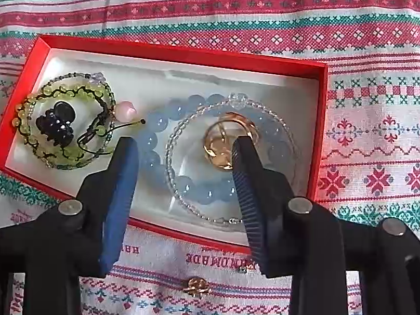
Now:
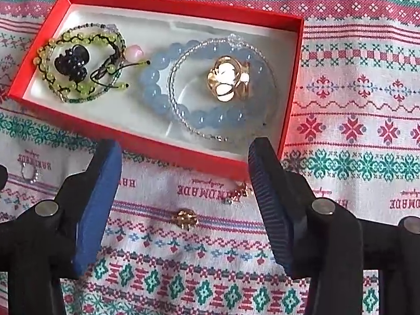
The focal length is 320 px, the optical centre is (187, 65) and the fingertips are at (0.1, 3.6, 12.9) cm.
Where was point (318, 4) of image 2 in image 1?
[336, 32]
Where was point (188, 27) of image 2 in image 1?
[187, 76]
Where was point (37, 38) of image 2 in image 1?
[18, 85]
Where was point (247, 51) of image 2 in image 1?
[258, 111]
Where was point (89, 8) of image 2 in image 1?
[71, 54]
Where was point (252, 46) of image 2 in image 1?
[264, 106]
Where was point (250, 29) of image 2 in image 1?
[261, 78]
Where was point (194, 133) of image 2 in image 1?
[200, 215]
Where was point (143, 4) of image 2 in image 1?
[133, 49]
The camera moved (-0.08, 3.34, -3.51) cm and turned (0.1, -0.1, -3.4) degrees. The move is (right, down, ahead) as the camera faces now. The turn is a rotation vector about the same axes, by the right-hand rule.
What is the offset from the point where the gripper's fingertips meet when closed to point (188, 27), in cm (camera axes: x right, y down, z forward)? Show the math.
Same point in image 1: (187, 76)
Lens distortion: small
With the camera's turn undone = (187, 76) rotated by (-0.1, 0.1, 3.4) degrees = (187, 77)
Disparity in y = 77 - 27 = 50 px
Pixels from centre = 77 - 65 = 12 px
Depth = (focal length · move down - pixels from centre · move ahead) / disparity = (320 · 3.34 - 12 · (-3.51)) / 50 = (1068.8 - (-42.12)) / 50 = 1110.92 / 50 = 22.2 cm
Right of the camera = (x - centre x) · depth / focal length = (188 - 187) · 22.2 / 320 = 0.1 cm
Down from the camera = (y - centre y) · depth / focal length = (27 - 65) · 22.2 / 320 = -2.6 cm
Offset = (right, down, depth) - fingertips = (0.1, -2.6, 22.2) - (0.1, 3.6, 12.9) = (0.0, -6.2, 9.3) cm
If I closed now, would that point be between the fingertips? no
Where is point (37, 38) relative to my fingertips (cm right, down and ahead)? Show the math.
Same point in image 1: (18, 85)
Lens distortion: too large to triangulate
Estimated depth ≈ 22.2 cm
Right of the camera ≈ -11.3 cm
Down from the camera ≈ -2.0 cm
Offset = (right, down, depth) - fingertips = (-11.3, -2.0, 22.2) - (0.1, 3.6, 12.9) = (-11.4, -5.6, 9.3) cm
If I closed now, would that point be between the fingertips? no
